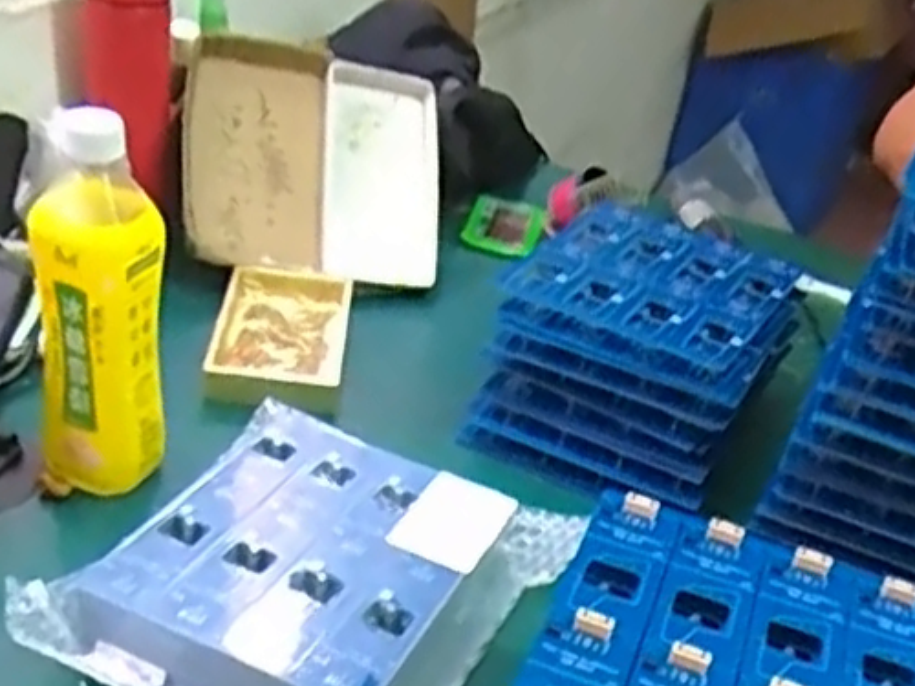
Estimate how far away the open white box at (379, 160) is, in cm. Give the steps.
Opposite edges: (384, 69), (378, 285)
True size: about 18.2 cm
Apparent size = sqrt((384 - 378)^2 + (285 - 69)^2) = 216 px
Focal length: about 1110 px
Depth = focal length * true size / apparent size = 1110 * 18.2 / 216 = 93.5 cm
